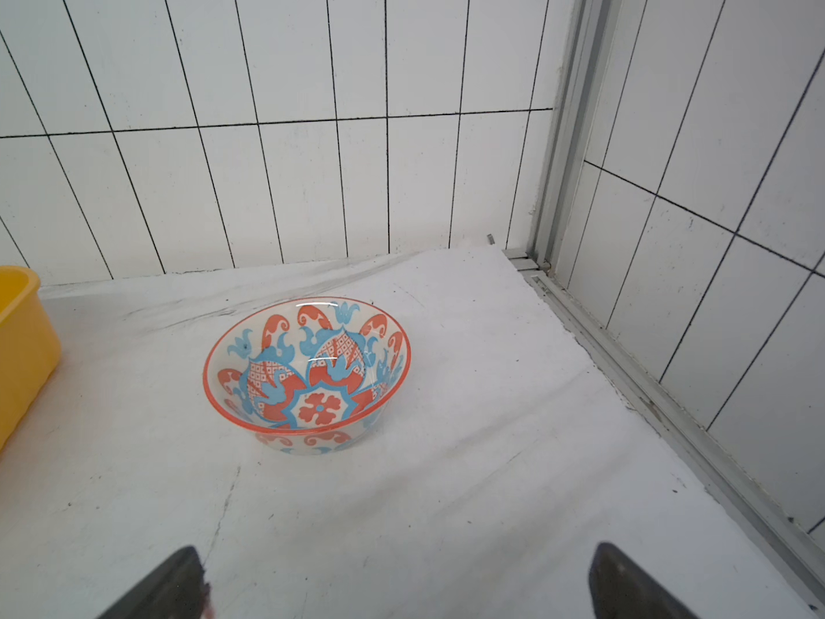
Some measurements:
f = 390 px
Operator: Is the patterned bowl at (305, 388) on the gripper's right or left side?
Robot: left
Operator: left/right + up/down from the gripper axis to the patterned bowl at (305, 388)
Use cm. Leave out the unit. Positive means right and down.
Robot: [-6.4, 6.1]
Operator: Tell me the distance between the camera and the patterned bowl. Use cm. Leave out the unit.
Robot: 27.7
